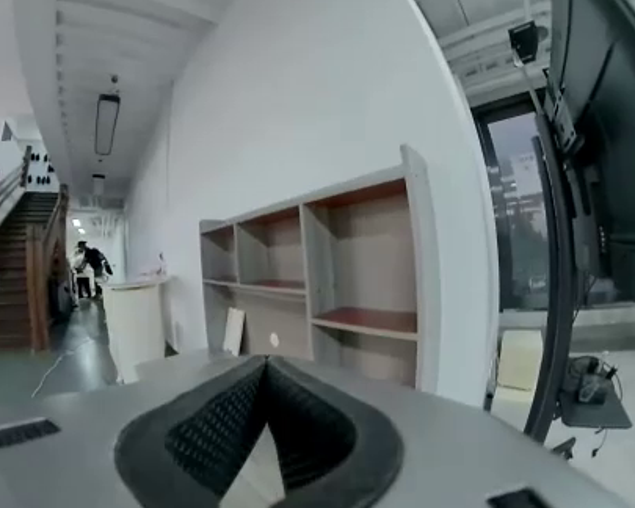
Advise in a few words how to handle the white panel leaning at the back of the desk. Grip its edges and lift gently
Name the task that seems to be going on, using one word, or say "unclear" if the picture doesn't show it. Unclear
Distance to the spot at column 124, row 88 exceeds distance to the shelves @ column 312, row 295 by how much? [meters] about 0.95 m
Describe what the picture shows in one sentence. A wide-angle view across a grey desk shows mostly empty shelves against a white wall, with a staircase and people in the background on the left and a window and a large dark screen-like panel on the right.
